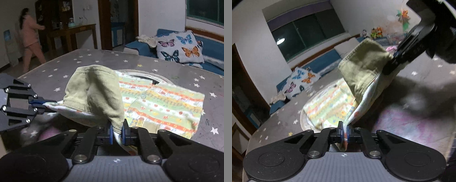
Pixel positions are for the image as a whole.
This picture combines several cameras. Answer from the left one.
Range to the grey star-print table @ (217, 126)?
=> About 0.221 m
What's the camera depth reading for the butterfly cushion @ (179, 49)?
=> About 1.185 m
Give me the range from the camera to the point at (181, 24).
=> About 1.403 m
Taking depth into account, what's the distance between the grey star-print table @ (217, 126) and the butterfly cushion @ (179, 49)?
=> About 1.209 m
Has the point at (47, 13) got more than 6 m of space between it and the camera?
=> No
